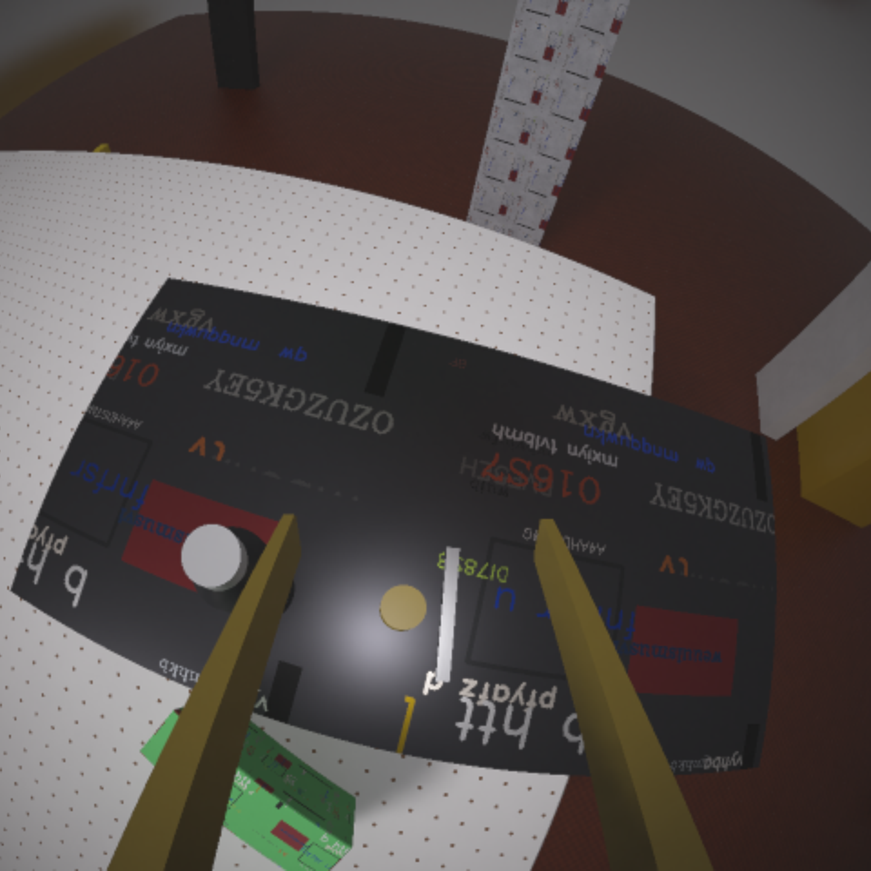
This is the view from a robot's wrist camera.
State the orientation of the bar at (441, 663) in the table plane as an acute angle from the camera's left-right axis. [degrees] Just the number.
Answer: 86
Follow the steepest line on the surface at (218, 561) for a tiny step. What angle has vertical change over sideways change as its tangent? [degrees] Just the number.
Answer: 0
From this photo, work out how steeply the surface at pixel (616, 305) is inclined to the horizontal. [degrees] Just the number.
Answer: 0
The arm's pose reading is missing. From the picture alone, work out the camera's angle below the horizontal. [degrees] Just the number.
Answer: 63
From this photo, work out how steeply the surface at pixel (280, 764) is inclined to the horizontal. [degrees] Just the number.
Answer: 90
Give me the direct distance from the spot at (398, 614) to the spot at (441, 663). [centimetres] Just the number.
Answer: 5
